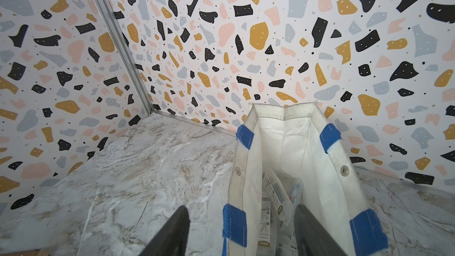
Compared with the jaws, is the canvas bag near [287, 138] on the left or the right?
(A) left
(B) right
(B) right
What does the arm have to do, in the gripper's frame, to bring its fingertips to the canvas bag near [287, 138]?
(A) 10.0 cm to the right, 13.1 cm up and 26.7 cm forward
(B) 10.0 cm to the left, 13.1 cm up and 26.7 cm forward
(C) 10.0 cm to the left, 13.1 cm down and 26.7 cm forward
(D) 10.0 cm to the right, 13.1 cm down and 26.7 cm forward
(D) 10.0 cm to the right, 13.1 cm down and 26.7 cm forward
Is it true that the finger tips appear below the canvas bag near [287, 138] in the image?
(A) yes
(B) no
(A) yes
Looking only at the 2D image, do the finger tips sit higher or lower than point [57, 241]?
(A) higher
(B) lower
(A) higher
